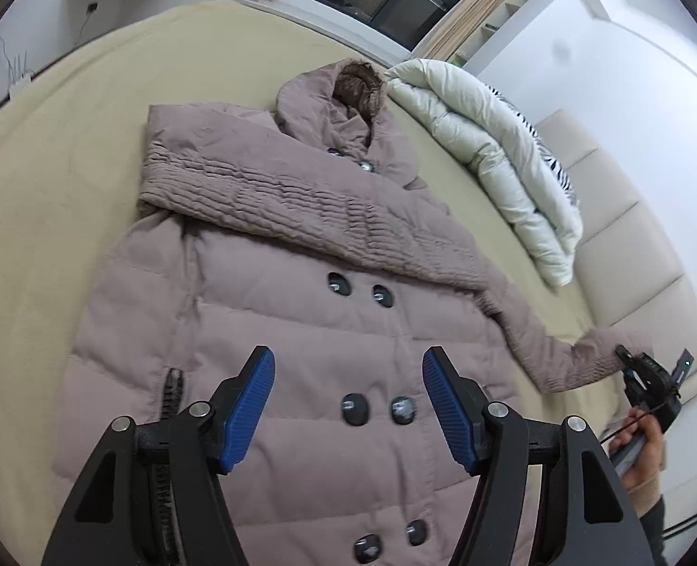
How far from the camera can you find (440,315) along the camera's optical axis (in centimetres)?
28.3

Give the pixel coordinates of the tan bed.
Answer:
[67,174]

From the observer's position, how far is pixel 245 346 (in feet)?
0.532

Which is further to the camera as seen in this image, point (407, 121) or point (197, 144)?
point (407, 121)

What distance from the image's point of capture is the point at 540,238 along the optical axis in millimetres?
658

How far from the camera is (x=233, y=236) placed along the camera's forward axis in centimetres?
19.7

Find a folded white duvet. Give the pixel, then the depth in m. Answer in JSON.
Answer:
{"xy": [493, 160], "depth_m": 0.697}

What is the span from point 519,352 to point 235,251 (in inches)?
14.91

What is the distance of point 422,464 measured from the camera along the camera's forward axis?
184 millimetres

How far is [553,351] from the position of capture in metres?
0.405

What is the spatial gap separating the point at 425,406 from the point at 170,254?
0.712 feet

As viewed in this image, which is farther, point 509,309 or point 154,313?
point 509,309

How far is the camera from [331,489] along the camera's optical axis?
5.61 inches

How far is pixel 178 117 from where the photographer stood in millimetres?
222

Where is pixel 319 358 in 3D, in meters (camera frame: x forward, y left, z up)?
(0.186, 0.019, -0.050)

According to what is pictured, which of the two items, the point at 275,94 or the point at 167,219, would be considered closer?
the point at 167,219

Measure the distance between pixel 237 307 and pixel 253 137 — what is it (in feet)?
0.620

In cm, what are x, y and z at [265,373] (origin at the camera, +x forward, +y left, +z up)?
(10.4, 3.2, -3.4)

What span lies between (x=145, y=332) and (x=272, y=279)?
95 millimetres
